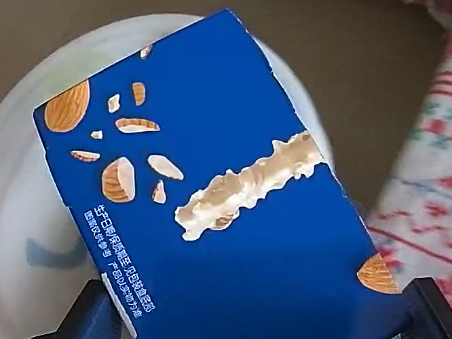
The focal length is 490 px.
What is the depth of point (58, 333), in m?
0.09
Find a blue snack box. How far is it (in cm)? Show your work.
Position in the image: (248, 279)
Edge pixels: (104, 283), (325, 163)
Apparent size = √((325 - 104)² + (283 - 163)²) = 251 px
True size ≈ 5.6 cm
Distance = focal length × true size / apparent size = 490 × 5.6 / 251 = 10.9 cm
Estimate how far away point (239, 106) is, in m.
0.11
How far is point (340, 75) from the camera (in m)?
0.55
